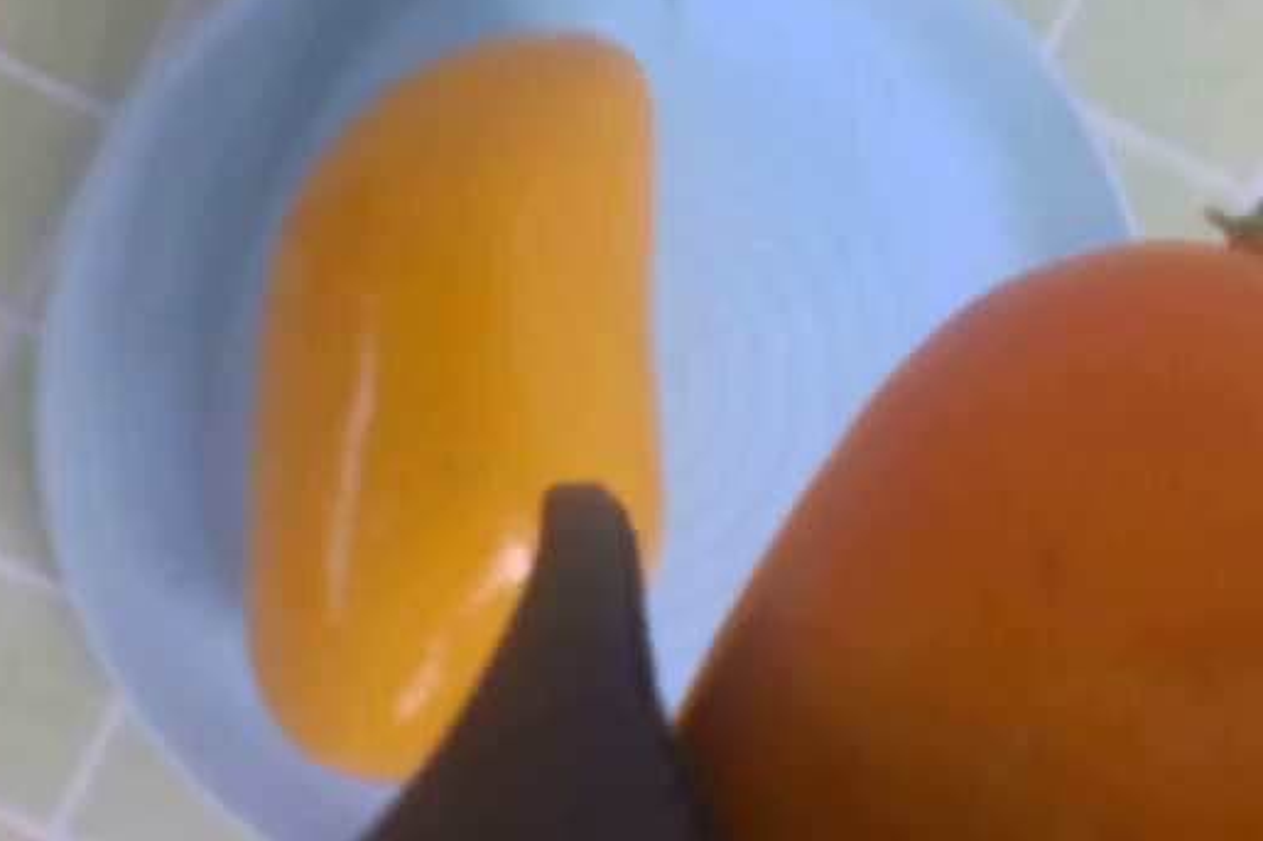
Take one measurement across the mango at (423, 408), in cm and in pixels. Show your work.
Actual size ≈ 6.2 cm
Opposite edges: (256, 408), (656, 408)
Size in pixels = 656 - 256 = 400 px
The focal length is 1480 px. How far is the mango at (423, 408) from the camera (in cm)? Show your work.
Depth = focal length × actual size / size in pixels = 1480 × 6.2 / 400 = 22.9 cm
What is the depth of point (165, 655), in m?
0.264
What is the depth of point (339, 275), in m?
0.215
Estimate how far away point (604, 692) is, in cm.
8.8
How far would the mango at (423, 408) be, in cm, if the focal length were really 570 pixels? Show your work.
Depth = focal length × actual size / size in pixels = 570 × 6.2 / 400 = 8.8 cm
